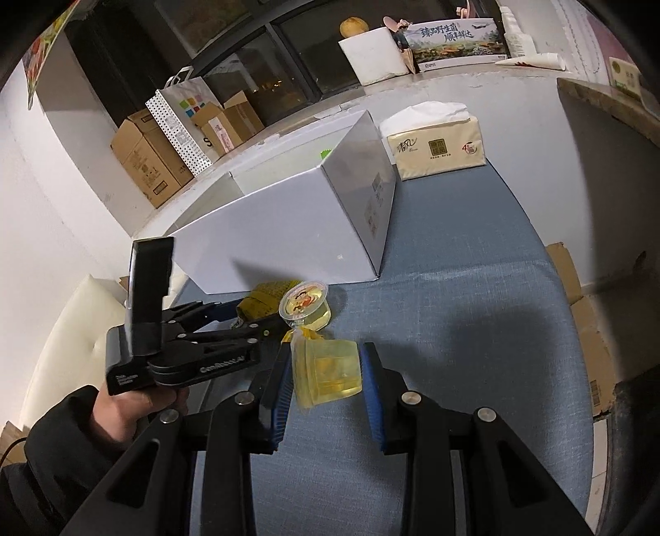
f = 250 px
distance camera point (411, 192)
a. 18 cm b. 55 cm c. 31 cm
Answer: c
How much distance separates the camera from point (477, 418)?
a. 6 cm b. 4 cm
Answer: a
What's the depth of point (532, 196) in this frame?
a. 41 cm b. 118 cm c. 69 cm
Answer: a
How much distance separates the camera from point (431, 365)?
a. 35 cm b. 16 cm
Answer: b
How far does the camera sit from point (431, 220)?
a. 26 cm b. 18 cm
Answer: a
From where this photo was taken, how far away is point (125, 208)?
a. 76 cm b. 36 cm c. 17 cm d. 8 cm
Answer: a
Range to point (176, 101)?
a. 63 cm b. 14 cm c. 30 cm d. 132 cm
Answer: a
